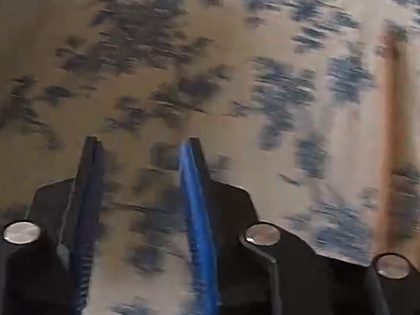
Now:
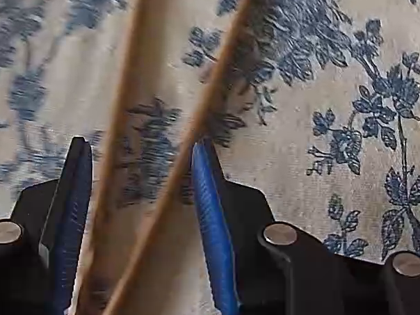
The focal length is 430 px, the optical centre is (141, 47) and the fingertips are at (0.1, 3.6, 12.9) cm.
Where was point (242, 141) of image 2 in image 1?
out of view
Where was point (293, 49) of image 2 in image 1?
out of view
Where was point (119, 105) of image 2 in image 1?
[386, 168]
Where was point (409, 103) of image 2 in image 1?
out of view
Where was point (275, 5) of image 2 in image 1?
out of view
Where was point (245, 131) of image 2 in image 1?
out of view
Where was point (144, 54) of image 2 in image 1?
[397, 127]
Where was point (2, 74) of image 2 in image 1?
[287, 137]
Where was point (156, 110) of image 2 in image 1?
[409, 173]
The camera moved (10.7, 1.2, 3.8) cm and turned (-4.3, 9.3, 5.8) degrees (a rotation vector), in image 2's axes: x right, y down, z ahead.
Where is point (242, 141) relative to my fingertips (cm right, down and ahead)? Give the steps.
Same point in image 1: out of view, so can't triangulate
Estimated depth ≈ 15.8 cm
Right of the camera ≈ 3.9 cm
Down from the camera ≈ 3.6 cm
Offset = (right, down, depth) − fingertips = (3.9, 3.6, 15.8) − (0.1, 3.6, 12.9) = (3.8, 0.0, 2.9) cm
Between the fingers? no
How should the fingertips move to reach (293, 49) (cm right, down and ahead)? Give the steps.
Same point in image 1: out of view, so can't triangulate
Estimated depth ≈ 18.0 cm
Right of the camera ≈ 6.7 cm
Down from the camera ≈ 0.1 cm
Offset = (right, down, depth) − fingertips = (6.7, 0.1, 18.0) − (0.1, 3.6, 12.9) = (6.6, -3.5, 5.1) cm
Between the fingers? no
